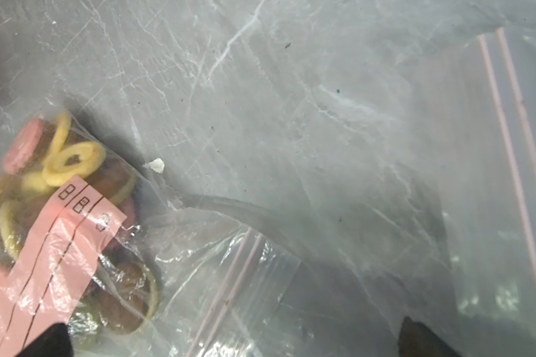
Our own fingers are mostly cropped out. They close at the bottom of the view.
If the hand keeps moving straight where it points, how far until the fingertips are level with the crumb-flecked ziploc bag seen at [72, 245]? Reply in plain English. It's 50 millimetres.
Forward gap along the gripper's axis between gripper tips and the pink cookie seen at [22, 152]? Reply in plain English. 93 millimetres more.
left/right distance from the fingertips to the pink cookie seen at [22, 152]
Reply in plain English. Looks like 114 millimetres left.
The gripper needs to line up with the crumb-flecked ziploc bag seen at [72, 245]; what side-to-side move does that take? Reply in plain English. Just about 72 millimetres left.
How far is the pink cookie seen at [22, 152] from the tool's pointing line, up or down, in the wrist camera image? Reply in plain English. Roughly 8 millimetres up.
